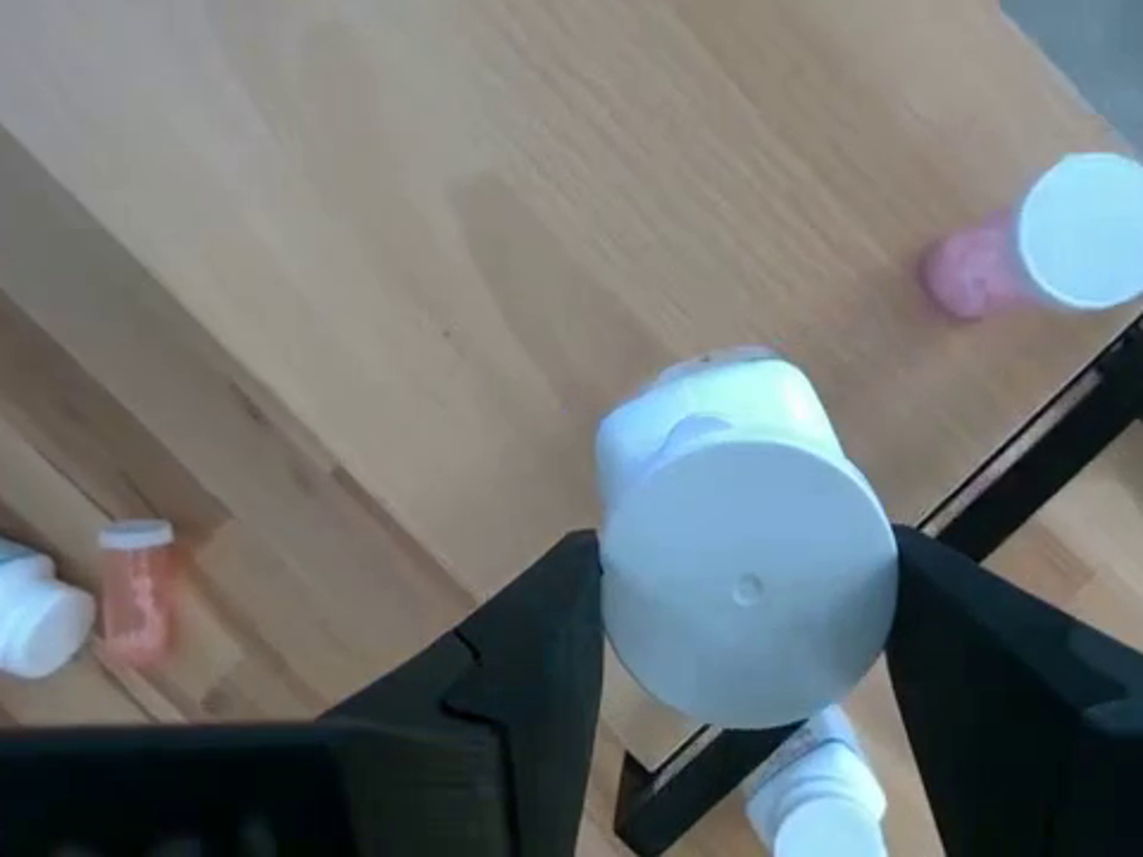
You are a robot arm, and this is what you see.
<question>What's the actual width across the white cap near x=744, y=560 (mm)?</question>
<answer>36mm.</answer>
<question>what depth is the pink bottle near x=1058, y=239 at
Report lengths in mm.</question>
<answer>129mm.</answer>
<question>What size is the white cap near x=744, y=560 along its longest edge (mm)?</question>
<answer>57mm.</answer>
